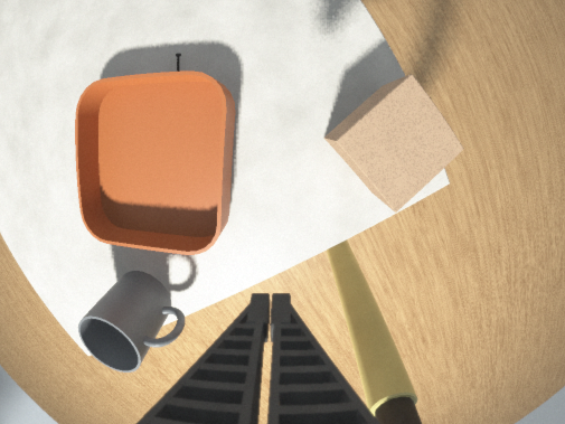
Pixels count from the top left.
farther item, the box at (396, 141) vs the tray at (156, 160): tray
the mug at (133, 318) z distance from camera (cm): 25
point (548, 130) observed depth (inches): 43
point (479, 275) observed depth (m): 1.35
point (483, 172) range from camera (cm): 118
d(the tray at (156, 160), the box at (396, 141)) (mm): 240
